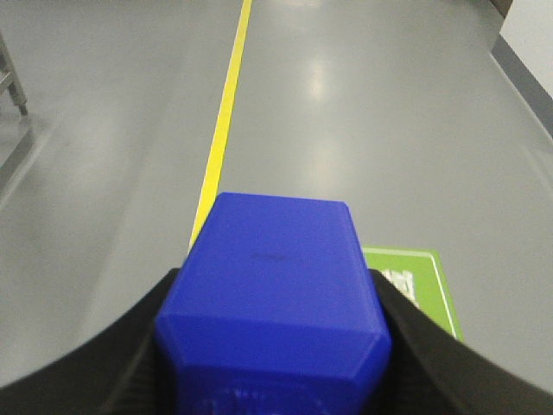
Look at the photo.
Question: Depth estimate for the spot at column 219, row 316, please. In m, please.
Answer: Approx. 0.088 m

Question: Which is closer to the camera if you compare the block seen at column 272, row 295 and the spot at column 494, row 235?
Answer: The block seen at column 272, row 295

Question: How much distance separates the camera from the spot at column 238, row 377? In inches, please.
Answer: Approx. 3.2 in

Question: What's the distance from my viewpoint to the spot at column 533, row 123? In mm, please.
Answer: Approx. 2044 mm

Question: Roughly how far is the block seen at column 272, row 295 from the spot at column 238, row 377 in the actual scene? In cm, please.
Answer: Approx. 2.0 cm

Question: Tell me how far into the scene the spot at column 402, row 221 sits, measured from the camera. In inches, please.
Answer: Approx. 59.8 in

